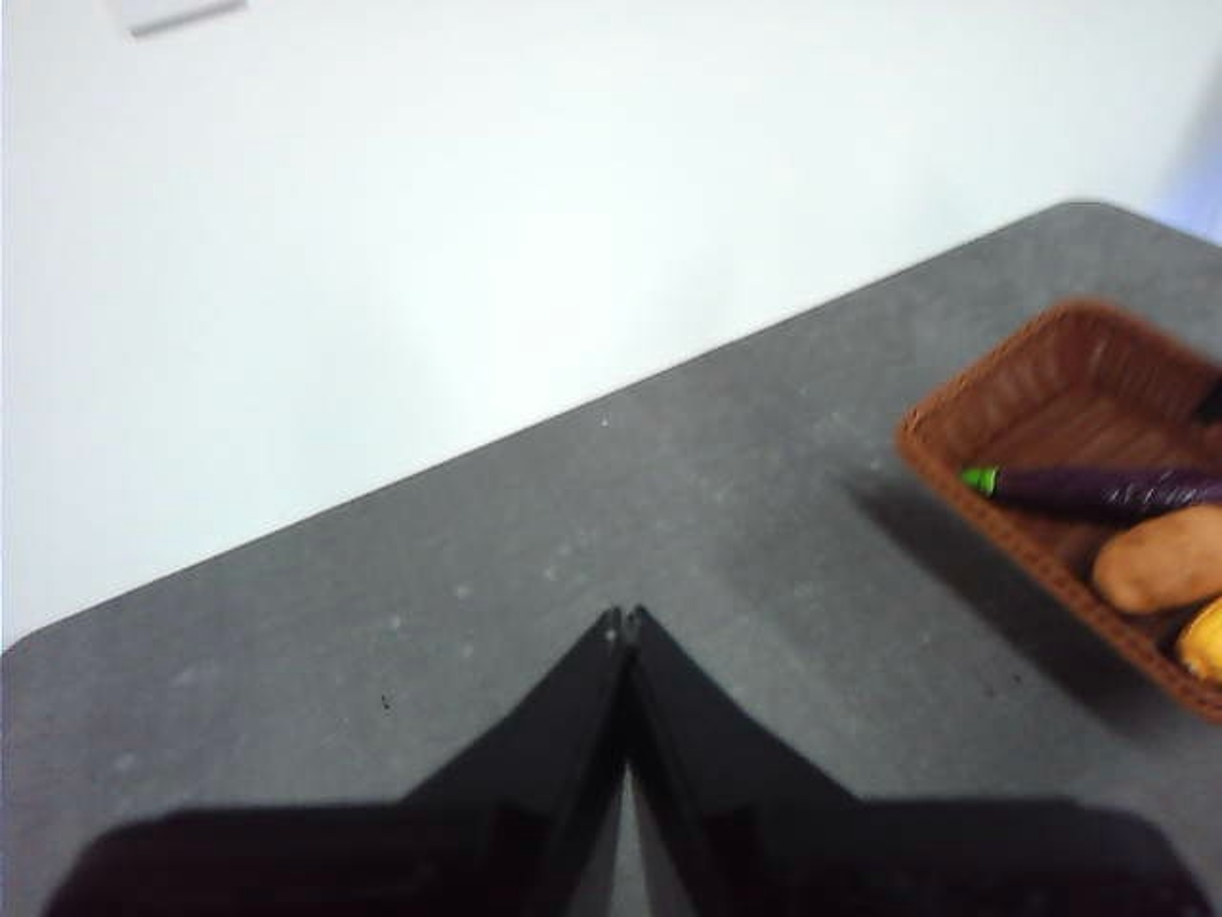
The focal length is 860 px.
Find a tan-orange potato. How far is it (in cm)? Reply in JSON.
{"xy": [1159, 564], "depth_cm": 53.9}
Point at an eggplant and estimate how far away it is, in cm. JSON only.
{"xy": [1062, 488], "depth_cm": 62.0}
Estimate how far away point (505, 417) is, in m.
0.964
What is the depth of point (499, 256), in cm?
83.8
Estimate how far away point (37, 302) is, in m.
0.679
